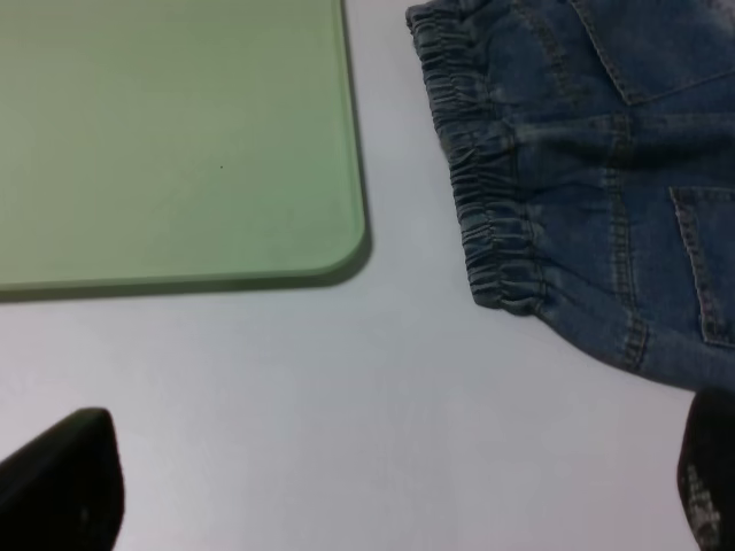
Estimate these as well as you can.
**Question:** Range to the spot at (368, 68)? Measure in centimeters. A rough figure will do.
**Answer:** approximately 47 centimeters

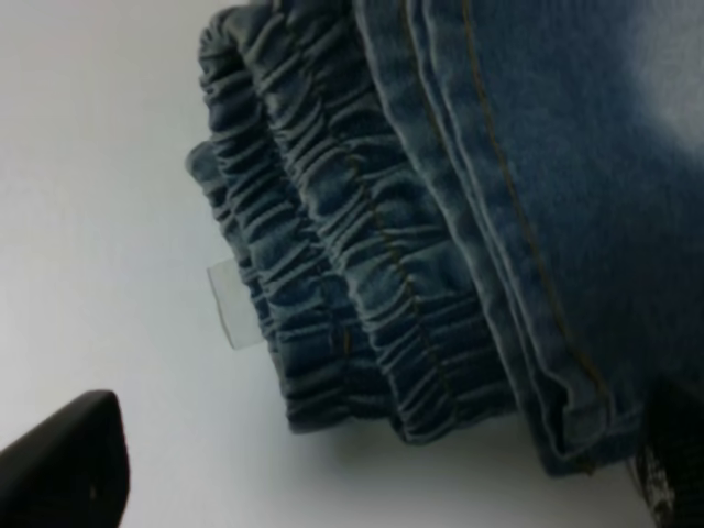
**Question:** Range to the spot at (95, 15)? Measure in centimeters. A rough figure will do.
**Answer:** approximately 19 centimeters

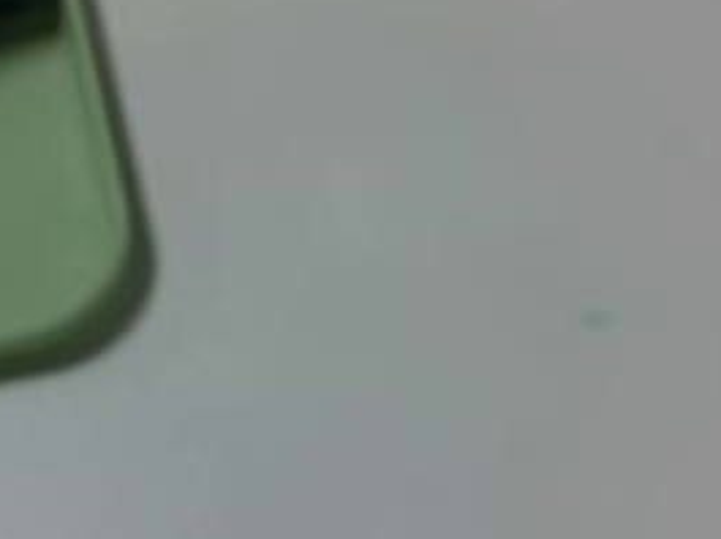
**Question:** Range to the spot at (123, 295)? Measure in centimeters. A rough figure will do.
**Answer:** approximately 30 centimeters

